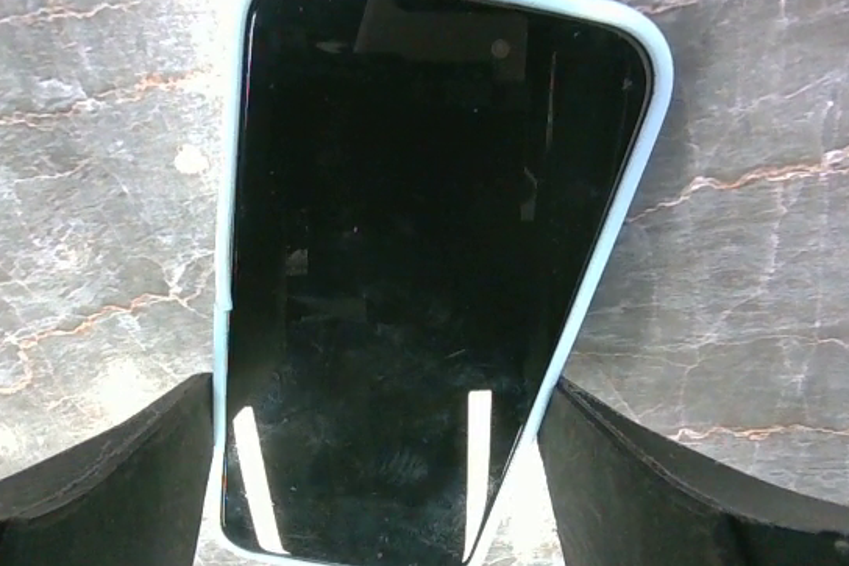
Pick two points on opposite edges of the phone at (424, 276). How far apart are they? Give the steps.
True size ≈ 7.9 cm
Edge pixels: (215, 235), (587, 309)
Size in the image = √((587 - 215)² + (309 - 235)²) = 379 px
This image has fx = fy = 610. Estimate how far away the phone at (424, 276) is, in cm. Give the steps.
Distance from the camera = focal length × true size / size in the image = 610 × 7.9 / 379 = 12.7 cm
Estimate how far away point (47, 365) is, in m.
0.167
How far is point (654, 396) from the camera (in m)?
0.149
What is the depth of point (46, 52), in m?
0.121
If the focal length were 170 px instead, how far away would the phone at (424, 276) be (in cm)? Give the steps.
Distance from the camera = focal length × true size / size in the image = 170 × 7.9 / 379 = 3.5 cm
